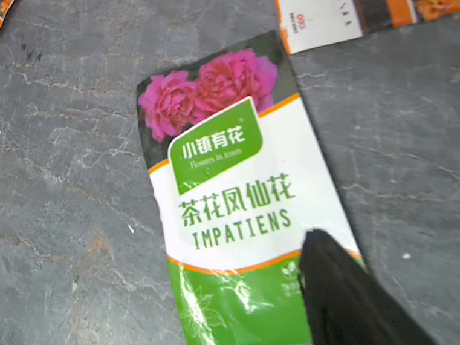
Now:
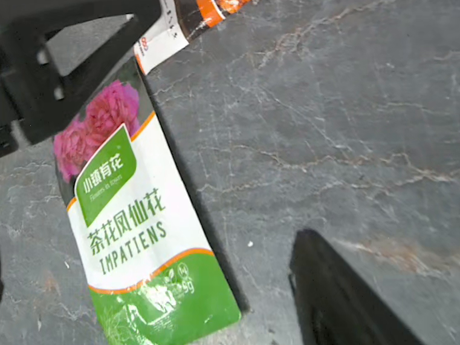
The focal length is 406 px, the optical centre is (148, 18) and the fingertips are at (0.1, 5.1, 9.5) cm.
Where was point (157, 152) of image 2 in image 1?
[293, 136]
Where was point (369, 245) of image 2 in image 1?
out of view
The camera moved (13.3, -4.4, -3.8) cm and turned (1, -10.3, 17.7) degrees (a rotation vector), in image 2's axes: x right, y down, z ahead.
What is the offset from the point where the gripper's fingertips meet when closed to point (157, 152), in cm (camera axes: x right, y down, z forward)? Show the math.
Same point in image 1: (293, 136)
Lens distortion: small
With the camera's turn undone = (293, 136) rotated by (-1, 10.3, -17.7) degrees = (416, 89)
Disparity in x = 416 - 157 = 259 px
Pixels from centre = 416 - 148 = 268 px
Depth = (focal length * move right - pixels from centre * move ahead) / disparity = (406 * 13.3 - 268 * (-3.8)) / 259 = (5399.8 - (-1018.4)) / 259 = 6418.2 / 259 = 24.8 cm
Right of the camera ≈ 0.6 cm
Down from the camera ≈ 7.6 cm
Offset = (right, down, depth) - fingertips = (0.6, 7.6, 24.8) - (0.1, 5.1, 9.5) = (0.5, 2.5, 15.3) cm
Between the fingers? no
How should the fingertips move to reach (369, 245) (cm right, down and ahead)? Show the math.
Same point in image 1: out of view, so can't triangulate
Depth by eye ≈ 17.1 cm
Right of the camera ≈ 9.4 cm
Down from the camera ≈ 8.9 cm
Offset = (right, down, depth) - fingertips = (9.4, 8.9, 17.1) - (0.1, 5.1, 9.5) = (9.3, 3.8, 7.6) cm
Between the fingers? no
